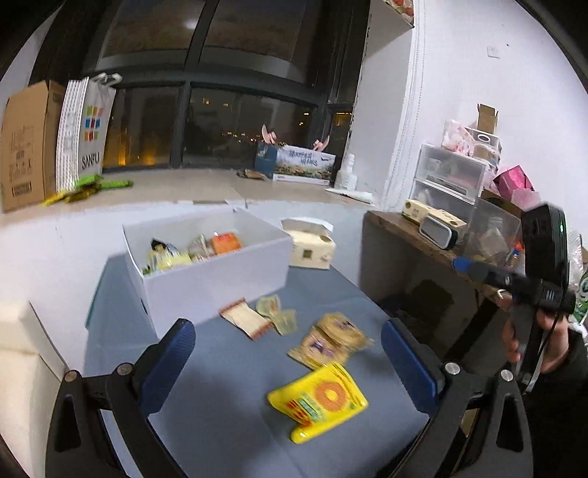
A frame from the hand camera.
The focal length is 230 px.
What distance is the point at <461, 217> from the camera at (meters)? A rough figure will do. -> 0.70
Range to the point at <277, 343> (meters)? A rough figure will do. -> 0.34
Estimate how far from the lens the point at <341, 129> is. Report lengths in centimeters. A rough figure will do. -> 101
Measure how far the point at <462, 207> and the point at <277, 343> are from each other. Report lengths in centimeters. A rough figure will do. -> 85
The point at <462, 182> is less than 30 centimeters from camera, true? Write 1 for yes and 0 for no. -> 0
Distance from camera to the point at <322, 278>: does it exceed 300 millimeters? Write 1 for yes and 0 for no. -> 1
